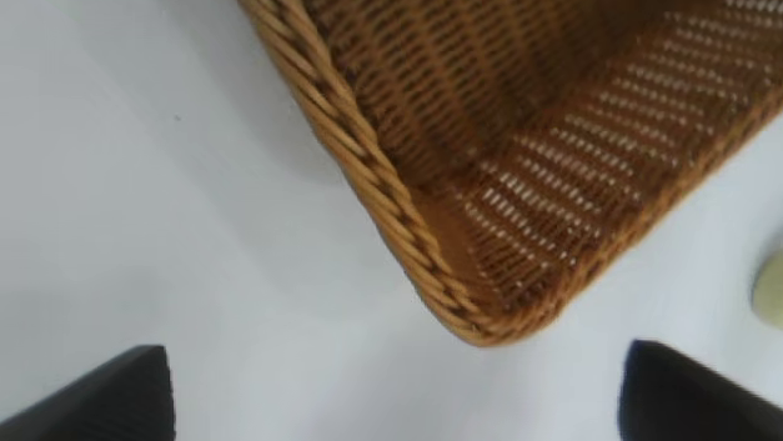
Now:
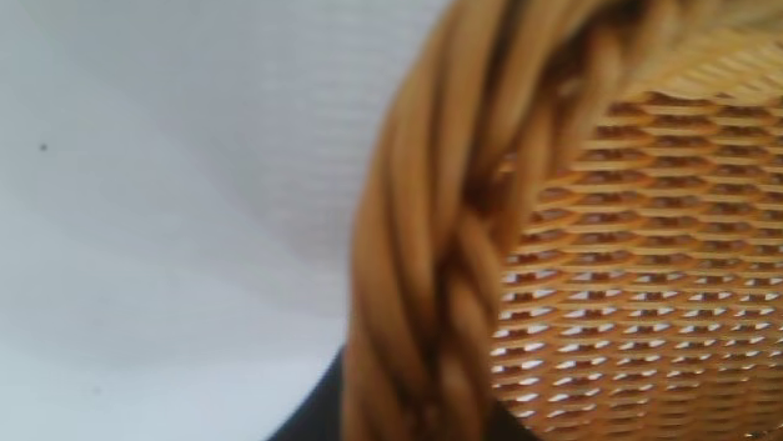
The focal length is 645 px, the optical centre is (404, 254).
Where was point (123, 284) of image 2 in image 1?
out of view
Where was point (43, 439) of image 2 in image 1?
[83, 32]
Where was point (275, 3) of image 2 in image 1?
out of view
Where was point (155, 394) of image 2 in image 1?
[192, 38]
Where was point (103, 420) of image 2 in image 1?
[140, 40]
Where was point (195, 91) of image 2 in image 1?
out of view
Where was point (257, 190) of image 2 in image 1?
out of view
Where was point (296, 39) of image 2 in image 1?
out of view
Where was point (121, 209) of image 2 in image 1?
out of view
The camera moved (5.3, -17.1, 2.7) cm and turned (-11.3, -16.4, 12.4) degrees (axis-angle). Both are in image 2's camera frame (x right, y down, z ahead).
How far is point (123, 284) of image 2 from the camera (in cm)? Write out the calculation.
In image 1: out of view, so can't triangulate
Estimated depth ≈ 20.7 cm
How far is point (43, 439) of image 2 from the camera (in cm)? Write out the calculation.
In image 1: (83, 32)
Lens distortion: small
Corrected for the turn = (83, 32) rotated by (11.3, 16.4, -12.4) degrees = (223, -34)
Shift in y = -34 − 439 = -473 px
Pixels from centre = -34 − 254 = -288 px
Depth = (focal length × move down − pixels from centre × move ahead) ÷ shift = (645 × (-17.1) − (-288) × 2.7) ÷ (-473) = (-11029.5 − (-777.6)) ÷ (-473) = -10251.9 ÷ (-473) = 21.7 cm
